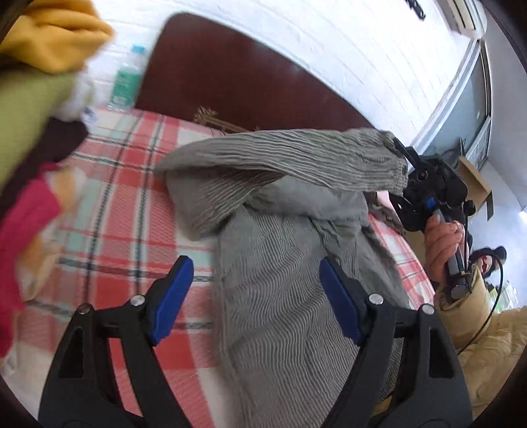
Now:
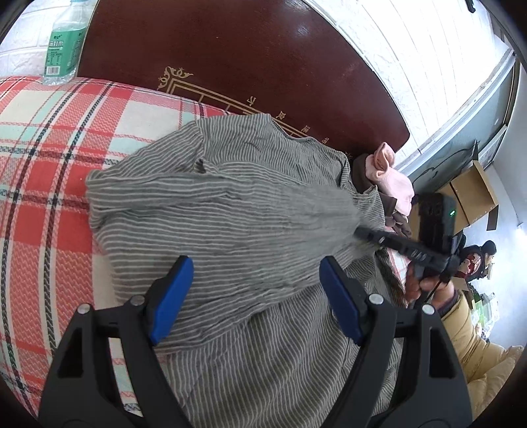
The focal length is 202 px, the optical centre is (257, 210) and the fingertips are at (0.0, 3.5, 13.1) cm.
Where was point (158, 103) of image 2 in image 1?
[197, 130]
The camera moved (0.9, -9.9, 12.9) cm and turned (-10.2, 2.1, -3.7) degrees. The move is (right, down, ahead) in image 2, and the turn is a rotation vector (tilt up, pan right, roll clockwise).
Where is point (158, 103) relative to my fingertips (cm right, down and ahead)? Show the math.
In image 1: (197, 130)
Lens distortion: too large to triangulate
Depth by eye ~ 22.2 cm
Right of the camera ~ -13.5 cm
Down from the camera ~ -14.5 cm
Offset = (right, down, depth) - fingertips = (-13.5, -14.5, 22.2) - (0.0, 3.5, 13.1) = (-13.5, -18.0, 9.1) cm
Between the fingers? no
